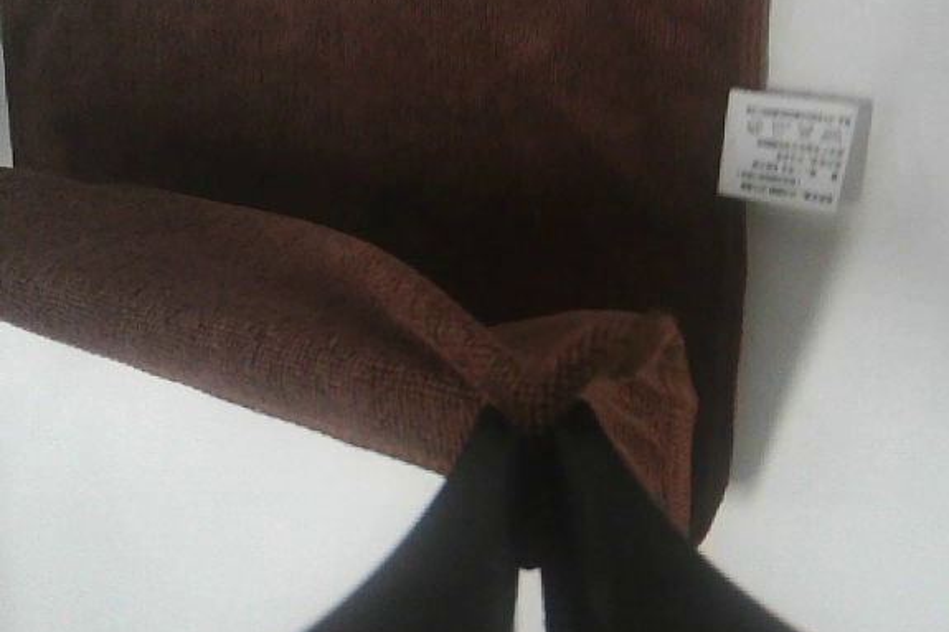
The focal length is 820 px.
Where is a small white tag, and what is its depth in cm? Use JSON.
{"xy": [793, 147], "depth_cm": 20.5}
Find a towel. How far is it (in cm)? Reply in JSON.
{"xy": [396, 101], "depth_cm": 25.1}
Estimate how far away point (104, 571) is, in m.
0.367
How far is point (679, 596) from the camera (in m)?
0.071
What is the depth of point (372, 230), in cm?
26.1
